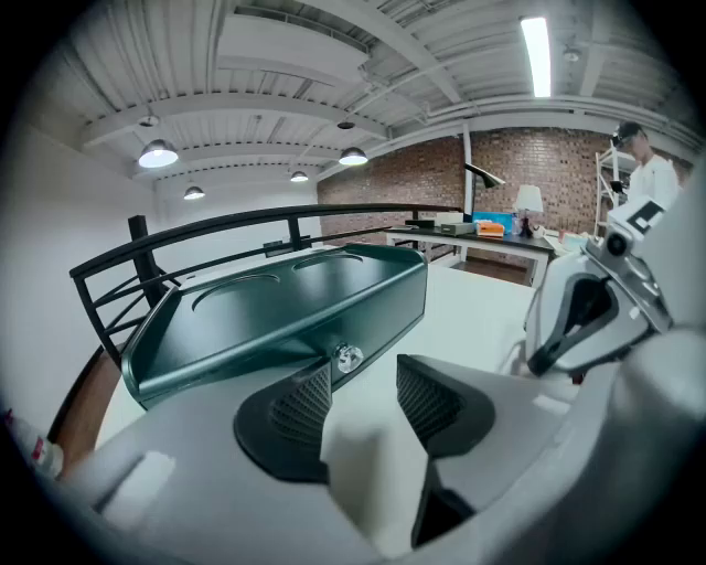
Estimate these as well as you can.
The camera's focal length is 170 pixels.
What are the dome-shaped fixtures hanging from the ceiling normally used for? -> Lighting the room
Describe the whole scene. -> A pair of black-tipped gripper jaws reaches over a white table towards a dark green box-like object with a shiny knob, and part of another robot arm is on the right. Behind a black railing is a large room with white walls, a brick wall and a white ceiling with hanging lamps. A person in a white top and dark cap stands at the far right, near a table holding a lamp and other items.
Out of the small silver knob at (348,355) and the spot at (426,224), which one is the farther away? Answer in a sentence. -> Comparing the small silver knob at (348,355) with the spot at (426,224), the object at greater depth is the spot at (426,224).
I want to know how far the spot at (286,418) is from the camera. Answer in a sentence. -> Measured from the camera, the spot at (286,418) is 6.4 centimeters away.
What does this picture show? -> A robot gripper's open jaws are close to a shiny knob on a dark green box-like object on a white table.
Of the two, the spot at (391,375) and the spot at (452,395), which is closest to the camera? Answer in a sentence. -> In the comparison between the spot at (391,375) and the spot at (452,395), the closer to the camera is the spot at (452,395).
